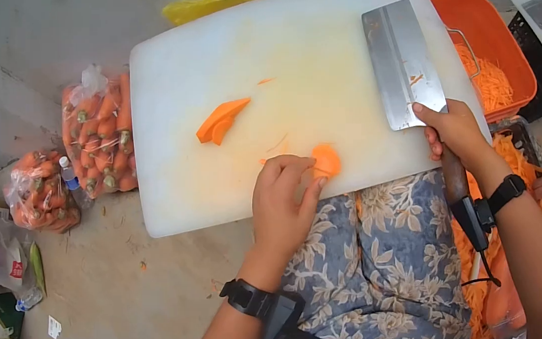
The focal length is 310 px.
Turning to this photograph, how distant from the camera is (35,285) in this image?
89.3cm

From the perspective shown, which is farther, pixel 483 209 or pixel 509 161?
pixel 509 161

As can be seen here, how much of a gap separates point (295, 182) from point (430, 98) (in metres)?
0.225

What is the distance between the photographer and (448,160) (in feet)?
1.163

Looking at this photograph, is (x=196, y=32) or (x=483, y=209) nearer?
(x=483, y=209)

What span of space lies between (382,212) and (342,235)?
68 millimetres

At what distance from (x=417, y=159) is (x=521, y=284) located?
233 millimetres

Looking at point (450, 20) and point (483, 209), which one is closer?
point (483, 209)

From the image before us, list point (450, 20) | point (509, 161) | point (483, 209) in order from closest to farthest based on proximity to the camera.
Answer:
point (483, 209) → point (509, 161) → point (450, 20)

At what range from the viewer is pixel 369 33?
1.405 ft

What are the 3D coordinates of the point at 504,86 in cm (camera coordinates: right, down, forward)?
(56.5, -20.4, 56.9)

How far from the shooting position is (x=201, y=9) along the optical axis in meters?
0.660

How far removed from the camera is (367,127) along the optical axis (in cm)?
42.0

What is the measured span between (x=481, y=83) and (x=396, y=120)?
0.413 m

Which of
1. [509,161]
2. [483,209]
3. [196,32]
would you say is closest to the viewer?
[483,209]

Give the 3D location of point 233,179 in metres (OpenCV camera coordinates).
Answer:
(-0.054, 0.015, 0.440)

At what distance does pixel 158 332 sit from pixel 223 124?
0.762 metres

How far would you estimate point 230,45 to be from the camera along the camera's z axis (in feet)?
1.552

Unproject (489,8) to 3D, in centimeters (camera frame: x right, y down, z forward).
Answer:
(50.3, -38.1, 50.8)

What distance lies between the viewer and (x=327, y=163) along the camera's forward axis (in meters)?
0.406

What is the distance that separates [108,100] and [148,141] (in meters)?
0.373

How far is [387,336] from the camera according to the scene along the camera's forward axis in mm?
350

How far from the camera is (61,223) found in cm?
84.4
